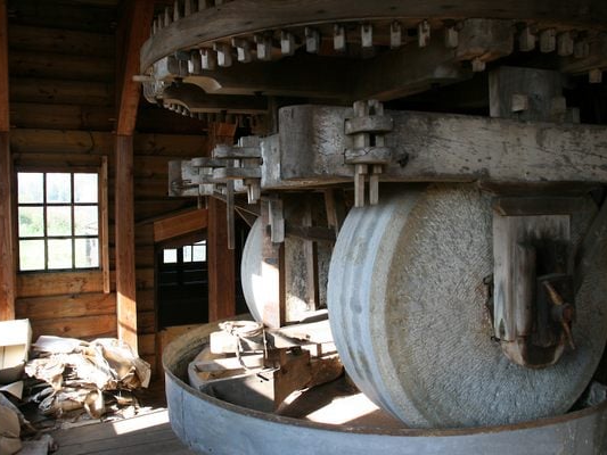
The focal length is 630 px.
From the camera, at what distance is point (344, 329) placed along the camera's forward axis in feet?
8.11

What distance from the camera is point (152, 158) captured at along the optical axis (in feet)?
24.5

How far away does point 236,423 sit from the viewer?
2405mm

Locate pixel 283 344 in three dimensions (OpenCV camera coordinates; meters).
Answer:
(-0.11, 0.63, 3.41)

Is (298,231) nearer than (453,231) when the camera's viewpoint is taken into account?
No

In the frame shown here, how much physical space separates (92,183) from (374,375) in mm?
5852

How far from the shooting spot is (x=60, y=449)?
4.94 m

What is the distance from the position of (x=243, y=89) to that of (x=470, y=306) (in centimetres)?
138

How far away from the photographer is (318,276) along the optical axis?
3.76m

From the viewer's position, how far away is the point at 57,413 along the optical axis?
19.3ft

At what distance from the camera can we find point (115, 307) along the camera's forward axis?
24.5 ft

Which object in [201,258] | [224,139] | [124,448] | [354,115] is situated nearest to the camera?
[354,115]

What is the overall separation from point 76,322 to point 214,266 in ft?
5.65

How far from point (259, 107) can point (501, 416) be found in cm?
202

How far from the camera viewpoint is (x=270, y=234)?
11.5ft

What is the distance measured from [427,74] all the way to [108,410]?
512cm

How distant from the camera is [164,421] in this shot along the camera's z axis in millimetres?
5173

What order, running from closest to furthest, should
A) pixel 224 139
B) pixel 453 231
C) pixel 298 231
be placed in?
1. pixel 453 231
2. pixel 298 231
3. pixel 224 139

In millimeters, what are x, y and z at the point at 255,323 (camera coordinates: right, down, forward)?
(-276, 554, 3645)

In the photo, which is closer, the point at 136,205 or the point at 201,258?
the point at 136,205

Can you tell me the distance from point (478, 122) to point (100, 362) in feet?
17.6

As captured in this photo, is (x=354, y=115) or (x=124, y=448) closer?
(x=354, y=115)

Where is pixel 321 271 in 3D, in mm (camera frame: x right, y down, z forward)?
(108, 261, 3777)
